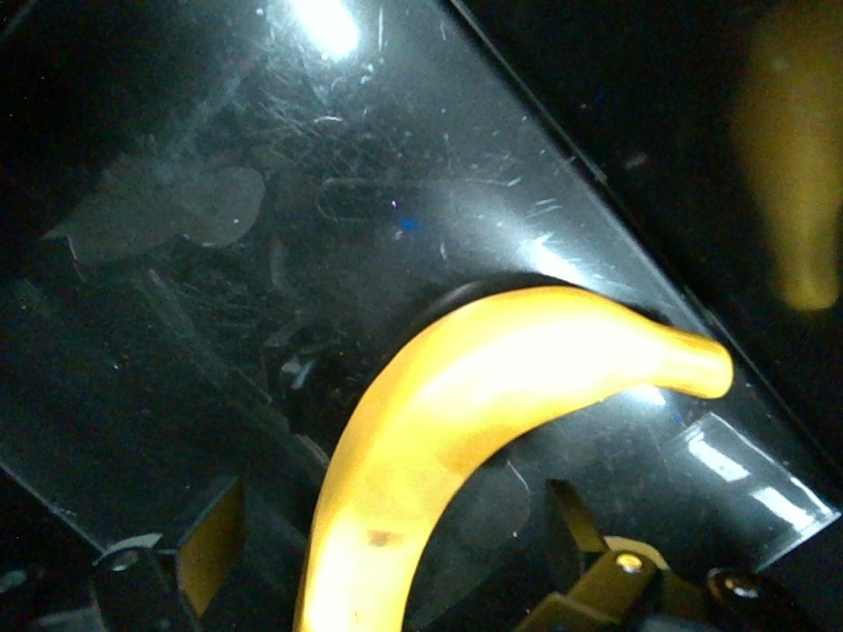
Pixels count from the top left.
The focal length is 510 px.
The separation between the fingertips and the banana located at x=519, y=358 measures 73 mm.
